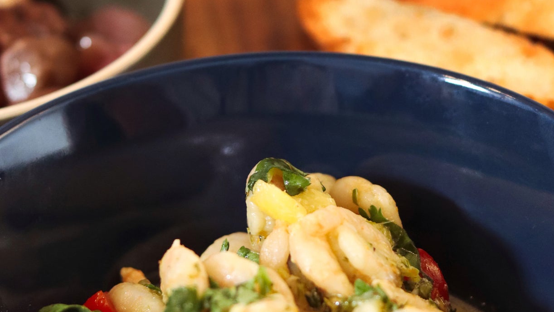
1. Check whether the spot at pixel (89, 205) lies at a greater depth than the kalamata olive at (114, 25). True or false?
False.
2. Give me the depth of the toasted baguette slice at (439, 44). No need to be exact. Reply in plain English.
The z-distance from the camera to the toasted baguette slice at (439, 44) is 414 millimetres.
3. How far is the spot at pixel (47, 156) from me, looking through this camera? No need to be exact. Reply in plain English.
Seen from the camera, the spot at pixel (47, 156) lies at a depth of 333 millimetres.
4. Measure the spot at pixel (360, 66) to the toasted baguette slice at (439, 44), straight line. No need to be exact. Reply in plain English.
Measured in 3D, the distance from the spot at pixel (360, 66) to the toasted baguette slice at (439, 44) is 71 millimetres.
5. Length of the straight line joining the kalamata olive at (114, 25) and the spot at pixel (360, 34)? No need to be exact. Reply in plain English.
The real-world distance between the kalamata olive at (114, 25) and the spot at pixel (360, 34) is approximately 69 millimetres.
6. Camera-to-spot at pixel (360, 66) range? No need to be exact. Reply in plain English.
The spot at pixel (360, 66) appears at a camera distance of 346 millimetres.
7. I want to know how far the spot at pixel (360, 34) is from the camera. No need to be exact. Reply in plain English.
From the viewpoint of this photo, the spot at pixel (360, 34) is 423 millimetres away.
